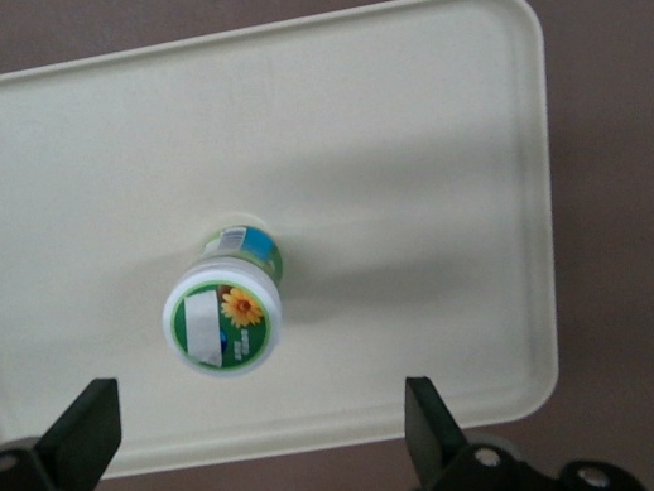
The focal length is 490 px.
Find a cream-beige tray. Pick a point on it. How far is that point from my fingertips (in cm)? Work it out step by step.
Where the fingertips would meet: at (264, 381), depth ≈ 15.5 cm
Cream-beige tray: at (416, 139), depth ≈ 28.5 cm
Ahead = object depth - fingertip depth = 28.5 - 15.5 = 13.0 cm
Right of the fingertips ≈ 8.1 cm
Down from the fingertips ≈ -9.7 cm
Straight-line distance = √(ahead² + right² + down²) = √(13.0² + 8.1² + (-9.7)²) = 18.1 cm
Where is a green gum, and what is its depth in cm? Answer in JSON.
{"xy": [224, 309], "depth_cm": 22.1}
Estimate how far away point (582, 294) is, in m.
0.31
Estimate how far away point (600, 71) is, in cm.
27.8
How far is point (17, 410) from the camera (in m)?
0.33
